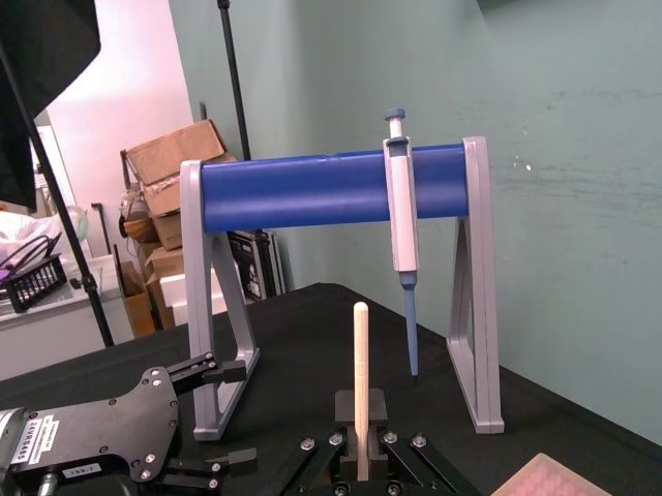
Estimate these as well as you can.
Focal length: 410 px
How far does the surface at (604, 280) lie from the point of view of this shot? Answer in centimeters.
About 63 centimeters.
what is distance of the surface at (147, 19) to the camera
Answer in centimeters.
About 221 centimeters.
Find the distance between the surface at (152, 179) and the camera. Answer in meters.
About 1.60 meters.
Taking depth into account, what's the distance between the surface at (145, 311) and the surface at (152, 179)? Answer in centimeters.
About 75 centimeters.
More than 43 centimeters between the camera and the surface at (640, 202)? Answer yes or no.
Yes.
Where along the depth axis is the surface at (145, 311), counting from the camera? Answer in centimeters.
About 202 centimeters.
